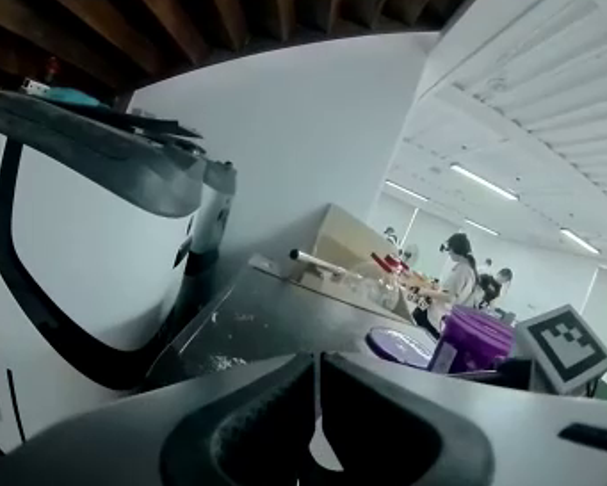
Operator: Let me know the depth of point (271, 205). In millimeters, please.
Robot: 1660
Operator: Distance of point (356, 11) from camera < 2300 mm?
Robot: Yes.
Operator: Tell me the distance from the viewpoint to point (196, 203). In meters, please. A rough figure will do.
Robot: 0.66
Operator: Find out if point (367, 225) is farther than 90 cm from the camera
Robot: Yes.
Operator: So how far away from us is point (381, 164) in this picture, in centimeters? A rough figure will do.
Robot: 166
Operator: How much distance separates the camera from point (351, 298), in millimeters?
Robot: 965
